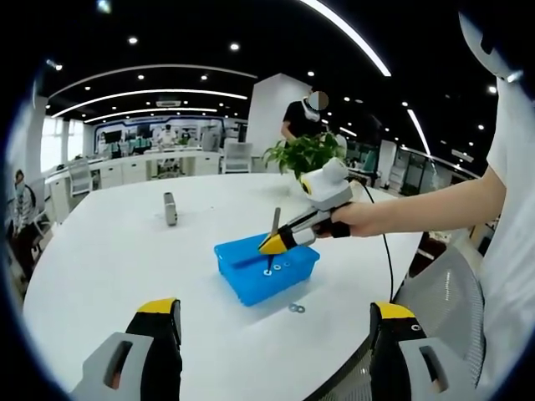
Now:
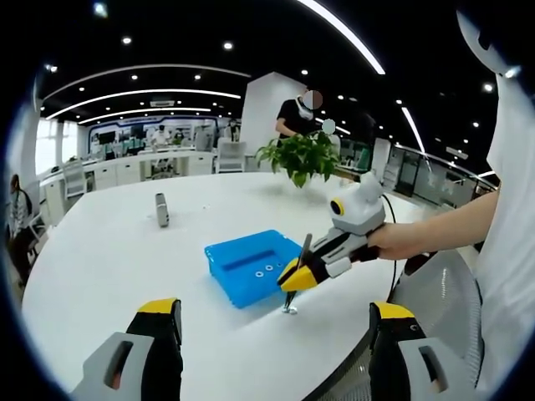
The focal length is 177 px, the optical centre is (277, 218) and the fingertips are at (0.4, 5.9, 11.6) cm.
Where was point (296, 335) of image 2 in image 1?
[301, 334]
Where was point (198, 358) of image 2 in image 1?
[204, 357]
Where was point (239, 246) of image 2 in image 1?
[248, 245]
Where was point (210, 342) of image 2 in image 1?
[218, 340]
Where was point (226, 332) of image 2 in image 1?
[233, 330]
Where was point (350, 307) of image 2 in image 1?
[354, 306]
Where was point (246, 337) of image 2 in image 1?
[253, 335]
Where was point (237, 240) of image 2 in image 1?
[246, 239]
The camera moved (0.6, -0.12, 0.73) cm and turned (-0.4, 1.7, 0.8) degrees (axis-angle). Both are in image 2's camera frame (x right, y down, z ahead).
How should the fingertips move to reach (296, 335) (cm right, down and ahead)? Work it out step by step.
In image 1: (301, 334)
Lens distortion: too large to triangulate
Estimated depth ≈ 21.4 cm
Right of the camera ≈ 2.7 cm
Down from the camera ≈ 17.0 cm
Offset = (right, down, depth) - fingertips = (2.7, 17.0, 21.4) - (0.4, 5.9, 11.6) = (2.3, 11.1, 9.8) cm
Between the fingers? no
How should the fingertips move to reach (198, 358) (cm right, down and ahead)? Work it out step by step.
In image 1: (204, 357)
Lens distortion: too large to triangulate
Estimated depth ≈ 15.3 cm
Right of the camera ≈ -10.0 cm
Down from the camera ≈ 17.8 cm
Offset = (right, down, depth) - fingertips = (-10.0, 17.8, 15.3) - (0.4, 5.9, 11.6) = (-10.4, 11.9, 3.7) cm
Between the fingers? no
